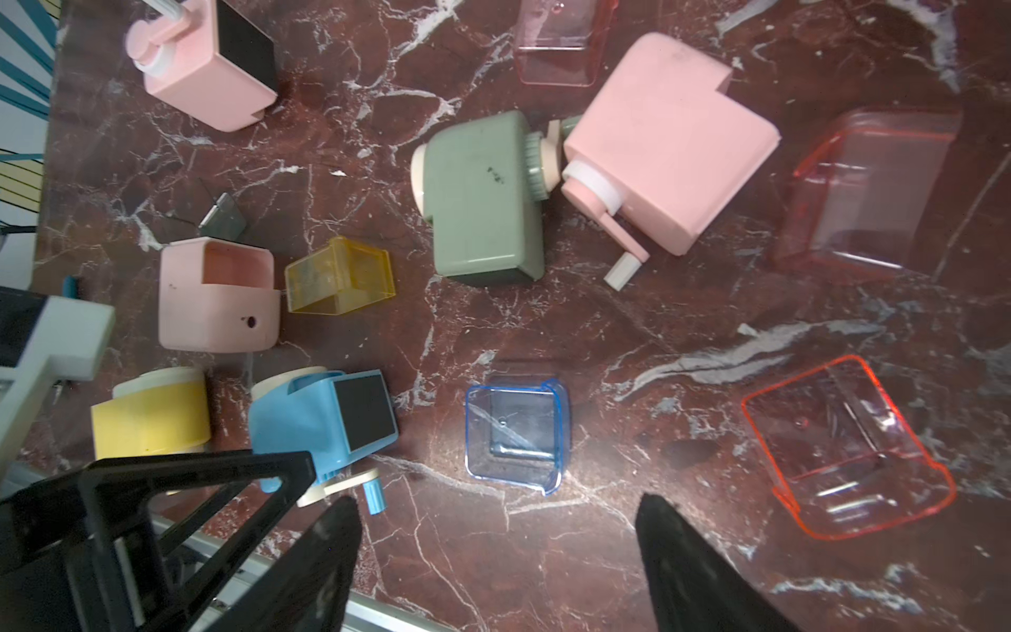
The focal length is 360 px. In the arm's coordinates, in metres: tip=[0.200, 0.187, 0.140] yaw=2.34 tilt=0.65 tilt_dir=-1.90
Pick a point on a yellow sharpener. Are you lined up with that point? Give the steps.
Yellow sharpener: at (149, 422)
Where the gripper would land, going straight down: (568, 424)
Offset right in the picture ≈ -0.324 m
Offset up in the picture ≈ -0.013 m
Picture right, in the arm's axes = (cos(yaw), sin(yaw)) = (cos(2.34), sin(2.34)) = (-0.696, 0.718)
Picture up, in the arm's axes = (-sin(yaw), cos(yaw)) = (-0.718, -0.696)
Move = offset right × picture right + offset up × picture up = -0.324 × (-0.696, 0.718) + (-0.013) × (-0.718, -0.696) = (0.235, -0.224) m
New position = tip + move = (0.200, 0.187) + (0.235, -0.224) = (0.435, -0.037) m
Distance to move = √(0.235² + (-0.224)²) = 0.325 m
Lined up (within 0.02 m)? 0.325 ≥ 0.02, so no
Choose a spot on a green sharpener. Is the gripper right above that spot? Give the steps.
Green sharpener: at (482, 197)
Where the gripper would land, going straight down: (568, 424)
Offset right in the picture ≈ -0.033 m
Offset up in the picture ≈ 0.114 m
Picture right, in the arm's axes = (cos(yaw), sin(yaw)) = (cos(2.34), sin(2.34)) = (-0.696, 0.718)
Picture up, in the arm's axes = (-sin(yaw), cos(yaw)) = (-0.718, -0.696)
Move = offset right × picture right + offset up × picture up = -0.033 × (-0.696, 0.718) + 0.114 × (-0.718, -0.696) = (-0.059, -0.103) m
New position = tip + move = (0.200, 0.187) + (-0.059, -0.103) = (0.141, 0.084) m
Distance to move = √((-0.059)² + (-0.103)²) = 0.119 m
Lined up (within 0.02 m)? 0.119 ≥ 0.02, so no
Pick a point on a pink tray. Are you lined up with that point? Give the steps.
Pink tray: at (863, 191)
Where the gripper would land, going straight down: (568, 424)
Offset right in the picture ≈ 0.122 m
Offset up in the picture ≈ 0.099 m
Picture right, in the arm's axes = (cos(yaw), sin(yaw)) = (cos(2.34), sin(2.34)) = (-0.696, 0.718)
Picture up, in the arm's axes = (-sin(yaw), cos(yaw)) = (-0.718, -0.696)
Move = offset right × picture right + offset up × picture up = 0.122 × (-0.696, 0.718) + 0.099 × (-0.718, -0.696) = (-0.156, 0.019) m
New position = tip + move = (0.200, 0.187) + (-0.156, 0.019) = (0.044, 0.206) m
Distance to move = √((-0.156)² + 0.019²) = 0.157 m
Lined up (within 0.02 m)? 0.157 ≥ 0.02, so no
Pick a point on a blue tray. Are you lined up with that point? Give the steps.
Blue tray: at (514, 432)
Where the gripper would land, going straight down: (568, 424)
Offset right in the picture ≈ -0.035 m
Offset up in the picture ≈ -0.008 m
Picture right, in the arm's axes = (cos(yaw), sin(yaw)) = (cos(2.34), sin(2.34)) = (-0.696, 0.718)
Picture up, in the arm's axes = (-sin(yaw), cos(yaw)) = (-0.718, -0.696)
Move = offset right × picture right + offset up × picture up = -0.035 × (-0.696, 0.718) + (-0.008) × (-0.718, -0.696) = (0.030, -0.020) m
New position = tip + move = (0.200, 0.187) + (0.030, -0.020) = (0.230, 0.167) m
Distance to move = √(0.030² + (-0.020)²) = 0.036 m
Lined up (within 0.02 m)? 0.036 ≥ 0.02, so no
